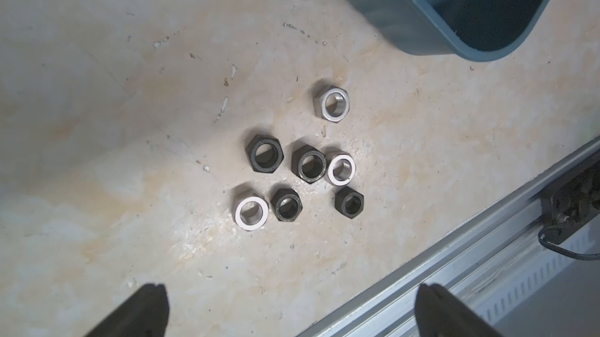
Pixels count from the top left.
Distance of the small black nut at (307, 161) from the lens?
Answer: ~20.5 cm
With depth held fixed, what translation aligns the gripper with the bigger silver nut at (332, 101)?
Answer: 3.7 cm to the right, 1.9 cm up
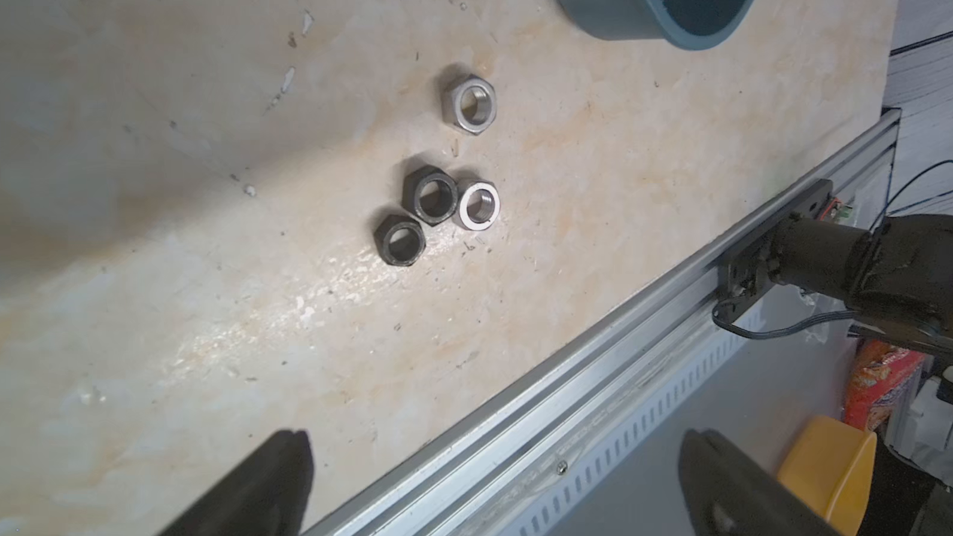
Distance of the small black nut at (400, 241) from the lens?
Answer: ~19.0 cm
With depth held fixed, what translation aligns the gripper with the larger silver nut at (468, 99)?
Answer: 0.8 cm to the left, 4.6 cm up
